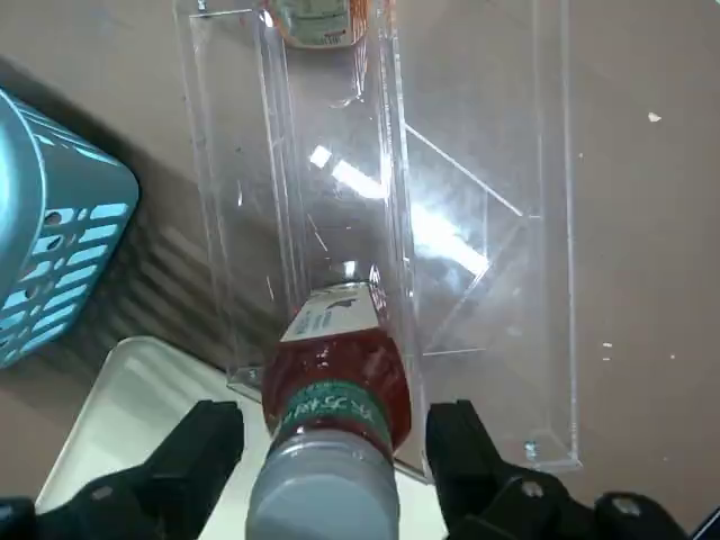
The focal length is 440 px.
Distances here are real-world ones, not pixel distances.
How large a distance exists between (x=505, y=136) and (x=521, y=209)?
63 millimetres

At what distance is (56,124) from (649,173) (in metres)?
0.49

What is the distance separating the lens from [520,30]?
0.35 m

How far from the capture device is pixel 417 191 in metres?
0.37

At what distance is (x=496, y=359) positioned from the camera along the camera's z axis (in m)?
0.39

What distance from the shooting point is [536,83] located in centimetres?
35.6

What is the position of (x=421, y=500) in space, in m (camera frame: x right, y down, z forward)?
(0.054, 0.213, 0.408)

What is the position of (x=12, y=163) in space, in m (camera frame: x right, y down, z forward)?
(-0.156, -0.049, 0.192)

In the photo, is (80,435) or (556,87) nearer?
(556,87)

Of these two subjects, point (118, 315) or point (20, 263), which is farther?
point (118, 315)

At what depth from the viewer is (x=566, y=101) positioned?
1.177 ft

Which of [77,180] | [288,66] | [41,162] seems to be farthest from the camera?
[288,66]

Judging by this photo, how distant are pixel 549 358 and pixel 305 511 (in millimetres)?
340

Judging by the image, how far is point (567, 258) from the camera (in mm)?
378

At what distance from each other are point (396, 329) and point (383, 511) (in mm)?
282

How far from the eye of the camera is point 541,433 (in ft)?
1.32

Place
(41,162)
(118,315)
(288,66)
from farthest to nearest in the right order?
1. (118,315)
2. (288,66)
3. (41,162)

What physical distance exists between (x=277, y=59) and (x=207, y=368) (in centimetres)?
27.2

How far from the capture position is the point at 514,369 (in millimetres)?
392

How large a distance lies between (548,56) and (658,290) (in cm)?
22.4

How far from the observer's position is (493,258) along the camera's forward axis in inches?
14.86

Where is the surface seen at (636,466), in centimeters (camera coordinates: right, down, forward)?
(25.7, 18.1, 40.7)

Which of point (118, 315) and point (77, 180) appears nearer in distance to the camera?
point (77, 180)
